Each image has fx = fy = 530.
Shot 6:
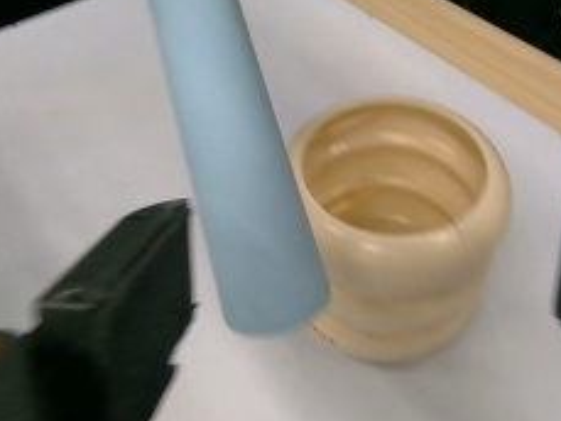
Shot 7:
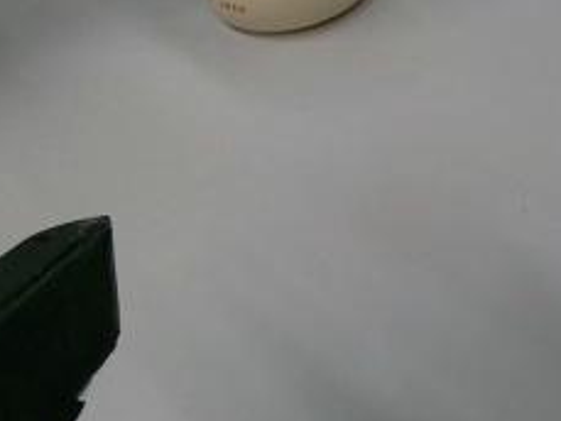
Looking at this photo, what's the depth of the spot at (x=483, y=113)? 22.2 cm
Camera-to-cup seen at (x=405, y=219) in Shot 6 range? 28.5 cm
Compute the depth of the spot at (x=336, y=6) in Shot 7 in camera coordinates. 27.9 cm
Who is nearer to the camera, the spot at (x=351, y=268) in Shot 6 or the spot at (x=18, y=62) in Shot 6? the spot at (x=351, y=268) in Shot 6
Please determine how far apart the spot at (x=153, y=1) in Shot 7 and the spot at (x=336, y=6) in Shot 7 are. 13.6 cm
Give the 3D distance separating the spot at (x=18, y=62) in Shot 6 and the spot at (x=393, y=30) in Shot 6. 31.4 cm
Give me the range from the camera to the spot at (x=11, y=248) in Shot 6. 33.7 cm
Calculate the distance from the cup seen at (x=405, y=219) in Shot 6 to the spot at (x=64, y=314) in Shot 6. 23.8 cm
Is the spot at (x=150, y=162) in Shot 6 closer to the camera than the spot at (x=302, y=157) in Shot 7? no
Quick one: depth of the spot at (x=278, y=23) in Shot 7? 28.1 cm
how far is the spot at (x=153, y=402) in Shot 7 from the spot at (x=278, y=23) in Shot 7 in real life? 19.6 cm
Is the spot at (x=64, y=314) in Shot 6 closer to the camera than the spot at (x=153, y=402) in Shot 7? yes
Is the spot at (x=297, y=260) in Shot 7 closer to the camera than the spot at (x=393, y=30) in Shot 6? yes
